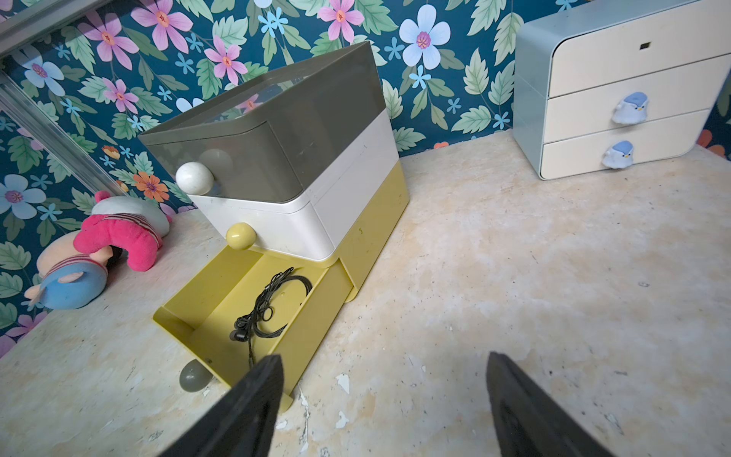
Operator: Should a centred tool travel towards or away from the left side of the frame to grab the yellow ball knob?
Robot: Towards.
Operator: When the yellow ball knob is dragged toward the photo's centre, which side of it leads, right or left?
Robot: Right.
